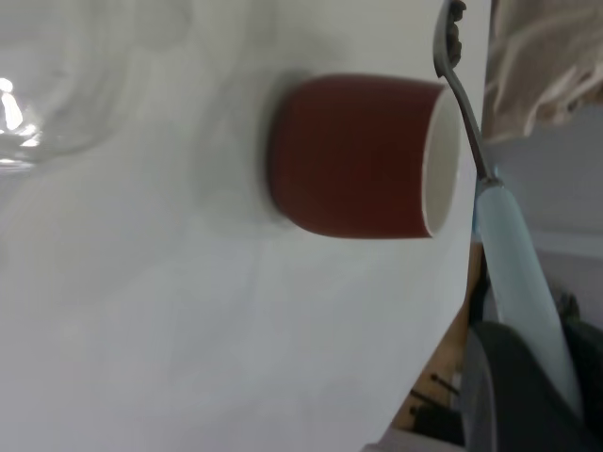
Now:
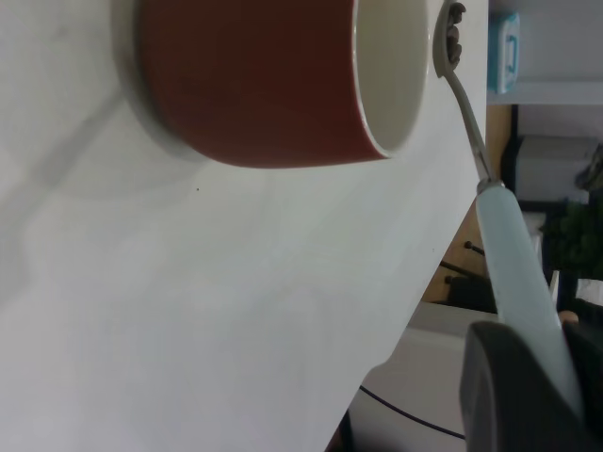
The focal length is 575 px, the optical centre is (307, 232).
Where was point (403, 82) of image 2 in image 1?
[441, 192]
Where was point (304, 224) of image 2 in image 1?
[338, 299]
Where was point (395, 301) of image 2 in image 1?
[389, 392]
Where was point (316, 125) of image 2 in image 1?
[391, 208]
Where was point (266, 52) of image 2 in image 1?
[366, 157]
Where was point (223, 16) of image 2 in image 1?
[341, 133]
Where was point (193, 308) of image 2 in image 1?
[263, 342]
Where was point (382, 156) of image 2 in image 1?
[428, 235]
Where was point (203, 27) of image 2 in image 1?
[325, 138]
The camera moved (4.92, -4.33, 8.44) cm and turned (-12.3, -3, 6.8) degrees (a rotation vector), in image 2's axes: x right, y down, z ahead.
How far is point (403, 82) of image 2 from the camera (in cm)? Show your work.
Same point in image 1: (441, 192)
Lens distortion: small
With the camera's turn undone = (441, 192) rotated by (12.3, 3, -6.8) degrees = (466, 44)
Parallax in x = 466 − 403 = 63 px
Pixels from centre = 466 − 307 = 159 px
Depth = (focal length × move right − pixels from centre × move ahead) ÷ parallax = (575 × 4.92 − 159 × 8.44) ÷ 63 = (2829 − 1341.96) ÷ 63 = 1487.04 ÷ 63 = 23.6 cm
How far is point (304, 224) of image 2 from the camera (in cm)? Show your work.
Same point in image 1: (338, 299)
Lens distortion: small
With the camera's turn undone = (338, 299) rotated by (12.3, 3, -6.8) degrees = (369, 169)
Parallax in x = 369 − 304 = 65 px
Pixels from centre = 369 − 307 = 62 px
Depth = (focal length × move right − pixels from centre × move ahead) ÷ parallax = (575 × 4.92 − 62 × 8.44) ÷ 65 = (2829 − 523.28) ÷ 65 = 2305.72 ÷ 65 = 35.5 cm
